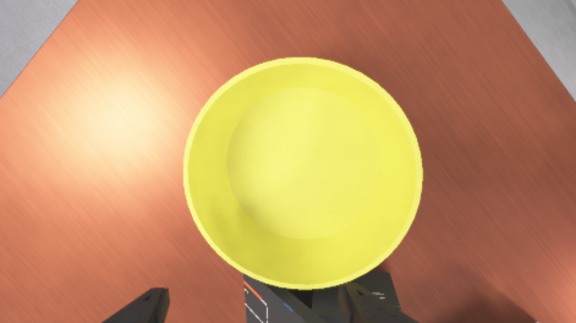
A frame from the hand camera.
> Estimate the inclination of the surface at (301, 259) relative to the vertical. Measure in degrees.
19
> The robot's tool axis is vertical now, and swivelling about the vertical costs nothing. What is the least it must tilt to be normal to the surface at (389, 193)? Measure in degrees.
68
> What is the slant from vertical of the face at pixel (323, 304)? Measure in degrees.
0
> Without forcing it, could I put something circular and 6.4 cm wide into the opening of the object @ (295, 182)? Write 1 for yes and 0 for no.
1
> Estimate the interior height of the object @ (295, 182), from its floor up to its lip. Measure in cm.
4.4
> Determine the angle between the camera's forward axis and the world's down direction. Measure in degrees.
13
